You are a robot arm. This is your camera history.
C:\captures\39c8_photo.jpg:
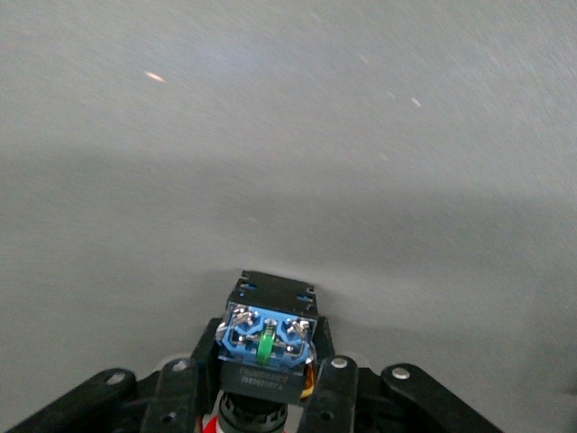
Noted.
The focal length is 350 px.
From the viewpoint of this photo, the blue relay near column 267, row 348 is 12.7 cm away.
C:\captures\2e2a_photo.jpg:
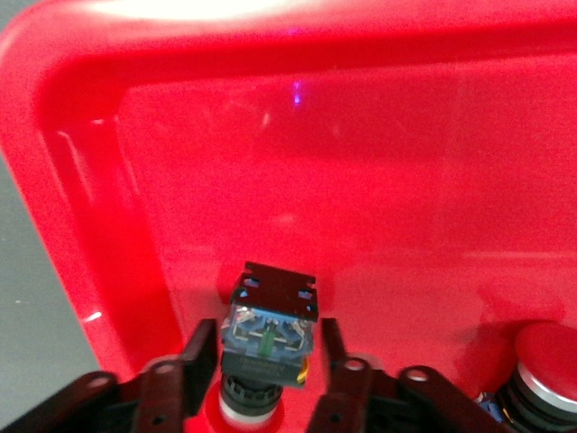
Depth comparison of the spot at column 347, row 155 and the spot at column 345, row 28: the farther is the spot at column 347, row 155.
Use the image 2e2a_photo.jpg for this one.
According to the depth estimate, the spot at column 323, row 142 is 12.5 cm from the camera.
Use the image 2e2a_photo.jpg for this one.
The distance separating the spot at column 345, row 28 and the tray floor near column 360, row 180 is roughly 5.4 cm.
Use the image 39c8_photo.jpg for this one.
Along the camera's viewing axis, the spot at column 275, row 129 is 14.3 cm out.
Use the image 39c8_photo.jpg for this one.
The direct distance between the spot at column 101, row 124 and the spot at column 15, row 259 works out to 8.0 cm.
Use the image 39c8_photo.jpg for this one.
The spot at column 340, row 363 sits 11.6 cm from the camera.
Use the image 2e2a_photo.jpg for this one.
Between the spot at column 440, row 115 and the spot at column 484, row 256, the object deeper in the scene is the spot at column 484, row 256.
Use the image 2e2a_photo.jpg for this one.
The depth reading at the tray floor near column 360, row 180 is 13.1 cm.
